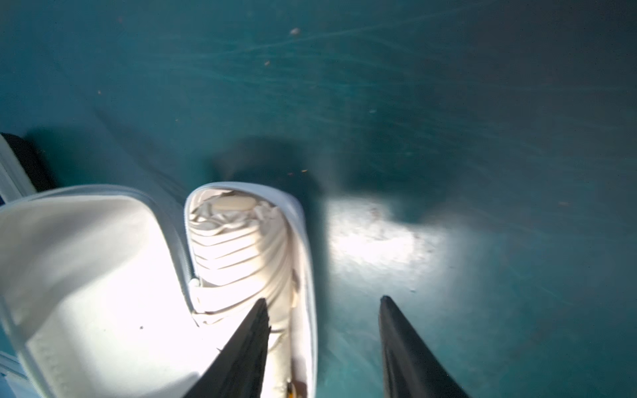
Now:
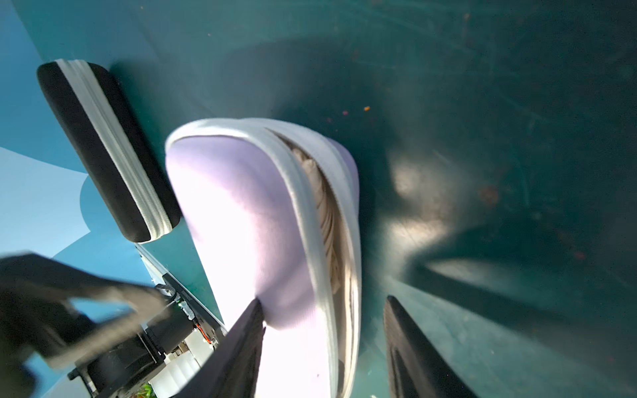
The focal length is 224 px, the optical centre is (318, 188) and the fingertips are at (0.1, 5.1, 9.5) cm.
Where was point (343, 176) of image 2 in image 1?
[295, 213]
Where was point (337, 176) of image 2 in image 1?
[291, 213]
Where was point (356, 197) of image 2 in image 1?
[302, 225]
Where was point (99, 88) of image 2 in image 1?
[13, 158]
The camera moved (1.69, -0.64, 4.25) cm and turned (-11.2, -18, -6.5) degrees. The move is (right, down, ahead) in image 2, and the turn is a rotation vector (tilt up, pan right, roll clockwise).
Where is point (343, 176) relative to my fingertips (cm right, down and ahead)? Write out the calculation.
In image 1: (295, 213)
Lens distortion: small
With the camera's turn undone = (295, 213) rotated by (11.2, 18, 6.5) degrees = (366, 170)
Disparity in x = 366 - 343 = 23 px
Pixels from centre = 366 - 318 = 48 px
Depth = (focal length * move right - pixels from centre * move ahead) / disparity = (224 * 1.69 - 48 * 4.25) / 23 = (378.56 - 204) / 23 = 174.56 / 23 = 7.6 cm
Right of the camera = (x - centre x) * depth / focal length = (343 - 318) * 7.6 / 224 = 0.8 cm
Down from the camera = (y - centre y) * depth / focal length = (176 - 188) * 7.6 / 224 = -0.4 cm
From the fingertips = (right, down, depth) - fingertips = (0.8, -0.4, 7.6) - (0.1, 5.1, 9.5) = (0.7, -5.5, -1.9) cm
Would the fingertips close on that exact spot? no
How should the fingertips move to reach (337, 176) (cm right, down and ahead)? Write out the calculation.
In image 1: (291, 213)
Lens distortion: small
With the camera's turn undone = (291, 213) rotated by (11.2, 18, 6.5) degrees = (362, 170)
Disparity in x = 362 - 337 = 25 px
Pixels from centre = 362 - 318 = 44 px
Depth = (focal length * move right - pixels from centre * move ahead) / disparity = (224 * 1.69 - 44 * 4.25) / 25 = (378.56 - 187) / 25 = 191.56 / 25 = 7.7 cm
Right of the camera = (x - centre x) * depth / focal length = (337 - 318) * 7.7 / 224 = 0.7 cm
Down from the camera = (y - centre y) * depth / focal length = (176 - 188) * 7.7 / 224 = -0.4 cm
From the fingertips = (right, down, depth) - fingertips = (0.7, -0.4, 7.7) - (0.1, 5.1, 9.5) = (0.6, -5.5, -1.8) cm
Would the fingertips close on that exact spot? no
